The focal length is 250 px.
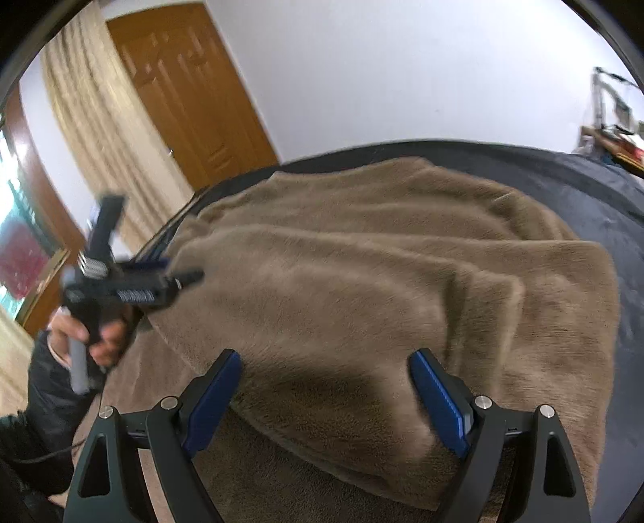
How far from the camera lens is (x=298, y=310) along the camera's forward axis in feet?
0.477

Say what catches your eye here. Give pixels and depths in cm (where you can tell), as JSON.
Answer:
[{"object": "dark bench", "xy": [596, 189]}, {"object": "brown fleece garment", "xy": [382, 290], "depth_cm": 13.3}]

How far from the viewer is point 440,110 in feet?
3.584

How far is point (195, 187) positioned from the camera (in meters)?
1.268

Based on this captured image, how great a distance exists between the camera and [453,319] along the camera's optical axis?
0.110m

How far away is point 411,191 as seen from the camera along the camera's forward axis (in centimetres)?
21.4

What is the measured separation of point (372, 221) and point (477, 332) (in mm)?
136

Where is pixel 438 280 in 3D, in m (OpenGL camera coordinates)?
(0.060, 0.001, -0.125)

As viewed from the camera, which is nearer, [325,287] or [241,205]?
[325,287]

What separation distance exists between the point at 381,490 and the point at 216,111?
185.4cm

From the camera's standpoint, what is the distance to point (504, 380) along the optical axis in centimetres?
8.6

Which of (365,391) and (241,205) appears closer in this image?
(365,391)

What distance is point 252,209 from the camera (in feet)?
1.040

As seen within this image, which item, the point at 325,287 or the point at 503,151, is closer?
the point at 325,287

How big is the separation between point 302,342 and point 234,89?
1.957m

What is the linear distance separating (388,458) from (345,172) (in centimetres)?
26.8

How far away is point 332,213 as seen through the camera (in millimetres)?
238

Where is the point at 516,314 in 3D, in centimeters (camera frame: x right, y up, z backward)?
(9.2, -1.5, -9.4)
